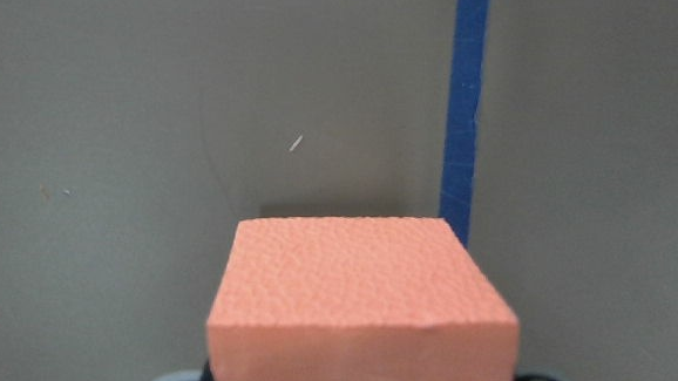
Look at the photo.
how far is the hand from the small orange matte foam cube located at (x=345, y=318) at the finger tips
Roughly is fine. 5 centimeters.
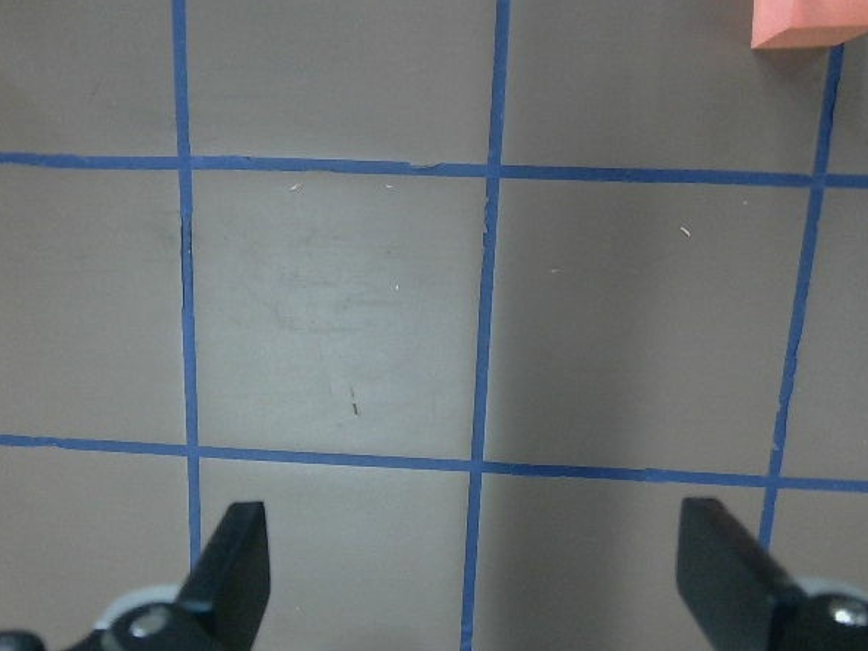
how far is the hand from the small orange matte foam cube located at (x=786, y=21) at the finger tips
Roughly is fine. 43 centimeters.
